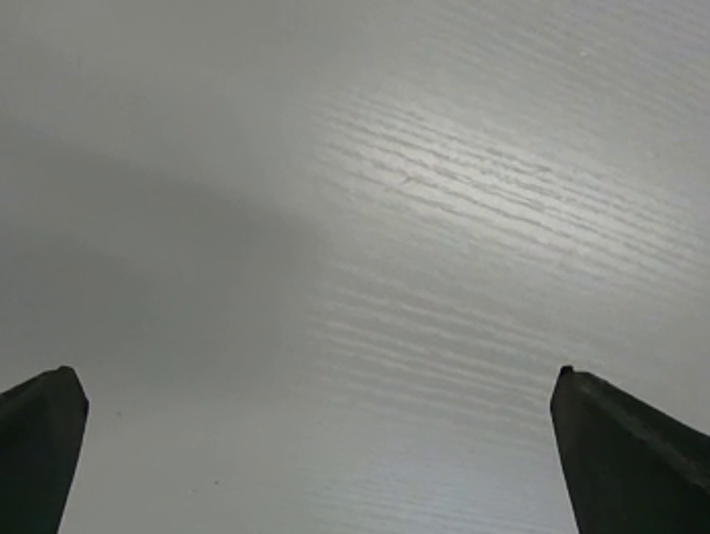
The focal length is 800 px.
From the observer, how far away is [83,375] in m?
0.25

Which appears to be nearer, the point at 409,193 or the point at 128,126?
the point at 128,126

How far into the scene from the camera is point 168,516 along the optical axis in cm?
26.9

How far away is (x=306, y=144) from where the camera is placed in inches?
9.93

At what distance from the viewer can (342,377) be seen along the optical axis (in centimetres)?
27.1

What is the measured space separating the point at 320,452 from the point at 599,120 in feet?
0.49

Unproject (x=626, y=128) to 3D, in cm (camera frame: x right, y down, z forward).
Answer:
(9.3, -4.7, 27.3)

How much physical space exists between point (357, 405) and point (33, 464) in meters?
0.16

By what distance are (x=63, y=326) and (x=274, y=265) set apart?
6.9 cm

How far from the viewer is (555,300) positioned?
28.1cm

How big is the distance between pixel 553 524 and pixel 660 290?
0.321ft

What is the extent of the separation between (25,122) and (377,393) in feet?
0.47

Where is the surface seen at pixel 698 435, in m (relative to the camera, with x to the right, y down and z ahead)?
(0.047, 0.023, 0.107)

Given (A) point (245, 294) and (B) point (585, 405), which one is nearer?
(B) point (585, 405)

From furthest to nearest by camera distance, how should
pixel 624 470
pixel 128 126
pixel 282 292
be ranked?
pixel 282 292
pixel 128 126
pixel 624 470

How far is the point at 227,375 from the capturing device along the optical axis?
0.861 ft

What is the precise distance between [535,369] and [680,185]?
0.08 m

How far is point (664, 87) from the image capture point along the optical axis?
273 mm

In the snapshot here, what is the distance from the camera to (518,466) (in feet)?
0.96

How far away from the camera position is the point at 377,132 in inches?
10.08

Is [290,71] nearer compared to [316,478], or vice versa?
[290,71]

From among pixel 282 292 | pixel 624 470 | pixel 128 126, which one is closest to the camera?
pixel 624 470

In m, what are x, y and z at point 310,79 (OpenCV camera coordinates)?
(-0.014, -0.058, 0.248)
